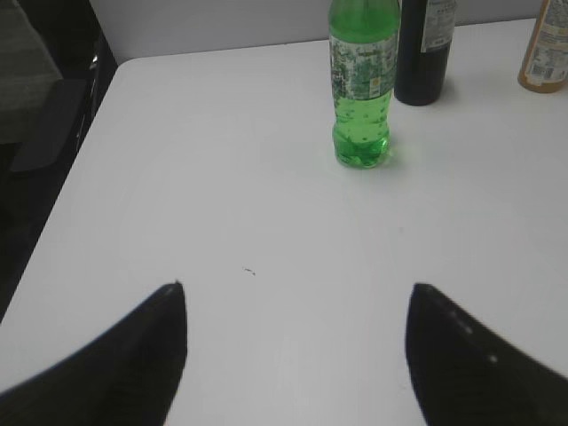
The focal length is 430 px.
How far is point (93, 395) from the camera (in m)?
0.069
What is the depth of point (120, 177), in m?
0.507
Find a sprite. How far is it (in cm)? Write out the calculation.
Location: (363, 83)
Opposite edges: (332, 84), (393, 84)
Size in the image = 393 - 332 = 61 px
Actual size ≈ 5.9 cm
Distance = focal length · actual size / size in the image = 430 · 5.9 / 61 = 41.6 cm
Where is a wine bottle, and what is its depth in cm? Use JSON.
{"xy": [429, 53], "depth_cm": 49.1}
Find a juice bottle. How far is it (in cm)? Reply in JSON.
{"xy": [545, 49], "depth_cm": 49.9}
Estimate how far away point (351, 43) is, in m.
0.362
